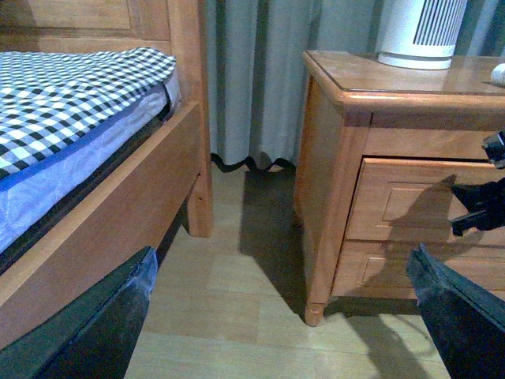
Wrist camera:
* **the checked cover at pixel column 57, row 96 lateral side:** left
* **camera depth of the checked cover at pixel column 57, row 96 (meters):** 0.342
